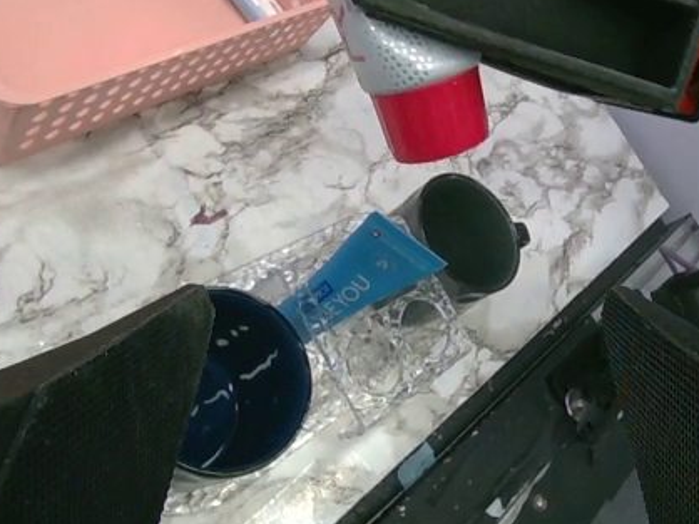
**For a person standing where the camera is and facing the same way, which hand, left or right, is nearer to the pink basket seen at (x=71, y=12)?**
left

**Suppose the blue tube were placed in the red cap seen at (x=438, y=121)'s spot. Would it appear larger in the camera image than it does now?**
yes

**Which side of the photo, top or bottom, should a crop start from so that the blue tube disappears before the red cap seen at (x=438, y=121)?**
bottom

